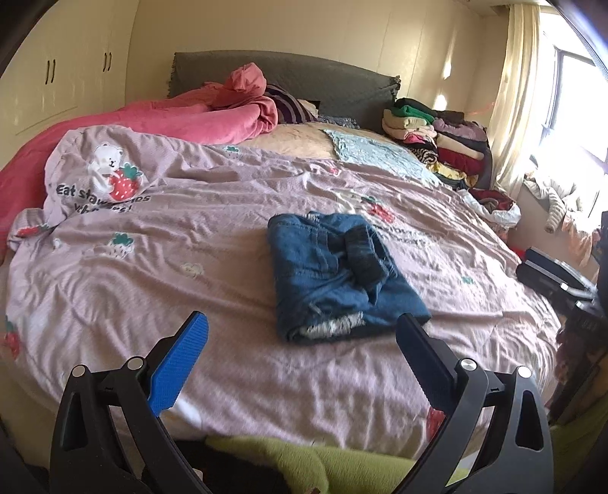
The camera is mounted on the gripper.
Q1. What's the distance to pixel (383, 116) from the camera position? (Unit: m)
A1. about 1.803 m

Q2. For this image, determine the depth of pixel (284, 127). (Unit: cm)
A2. about 124.2 cm

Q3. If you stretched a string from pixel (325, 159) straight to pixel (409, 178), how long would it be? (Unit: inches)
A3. about 12.3 in

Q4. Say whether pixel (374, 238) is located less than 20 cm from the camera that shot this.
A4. no

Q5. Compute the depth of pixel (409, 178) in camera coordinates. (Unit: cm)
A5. about 75.7 cm

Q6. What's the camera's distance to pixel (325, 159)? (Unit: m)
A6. about 0.765 m

